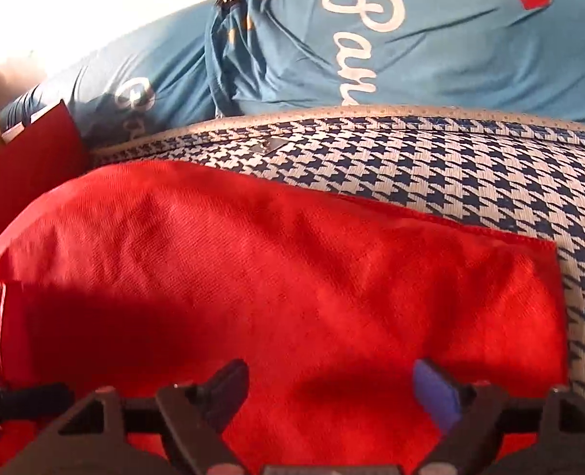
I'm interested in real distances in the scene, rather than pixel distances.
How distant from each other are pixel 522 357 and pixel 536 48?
304 millimetres

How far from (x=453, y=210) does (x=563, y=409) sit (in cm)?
17.3

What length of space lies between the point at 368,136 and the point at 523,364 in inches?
9.59

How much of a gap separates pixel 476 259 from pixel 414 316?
43 mm

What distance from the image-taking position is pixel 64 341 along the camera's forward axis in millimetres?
197

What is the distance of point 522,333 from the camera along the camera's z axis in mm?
139

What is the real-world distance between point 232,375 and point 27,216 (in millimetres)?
246

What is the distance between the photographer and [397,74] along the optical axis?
32.5cm

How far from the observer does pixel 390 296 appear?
0.526 ft

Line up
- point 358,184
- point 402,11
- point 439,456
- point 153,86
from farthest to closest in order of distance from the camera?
point 153,86 > point 402,11 > point 358,184 > point 439,456

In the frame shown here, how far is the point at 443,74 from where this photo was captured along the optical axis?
1.007ft

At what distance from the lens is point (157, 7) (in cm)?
44.3

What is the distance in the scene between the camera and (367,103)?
1.143 ft

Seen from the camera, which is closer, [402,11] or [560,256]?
[560,256]

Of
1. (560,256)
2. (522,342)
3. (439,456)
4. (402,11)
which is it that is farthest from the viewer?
(402,11)

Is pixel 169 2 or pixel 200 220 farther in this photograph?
pixel 169 2

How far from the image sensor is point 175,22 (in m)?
0.388

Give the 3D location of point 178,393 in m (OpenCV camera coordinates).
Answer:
(-0.032, 0.041, 0.087)

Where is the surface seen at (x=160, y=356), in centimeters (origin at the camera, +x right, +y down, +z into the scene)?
(-7.7, 6.4, 18.7)

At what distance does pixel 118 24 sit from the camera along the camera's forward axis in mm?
473

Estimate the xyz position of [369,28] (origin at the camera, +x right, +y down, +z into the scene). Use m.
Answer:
(0.070, -0.215, 0.315)

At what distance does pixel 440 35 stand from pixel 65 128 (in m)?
0.510
